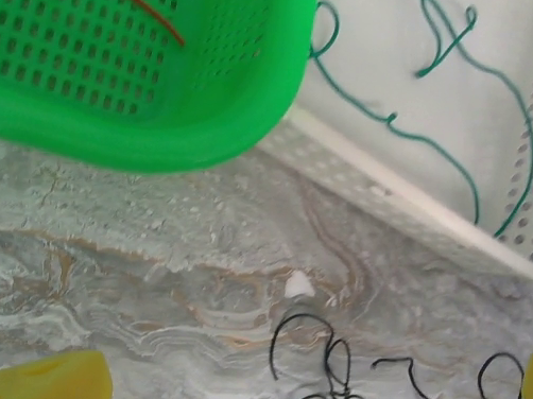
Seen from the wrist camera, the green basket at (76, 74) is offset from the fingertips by 0.123 m left.
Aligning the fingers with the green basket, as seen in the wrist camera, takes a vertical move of 0.047 m up.
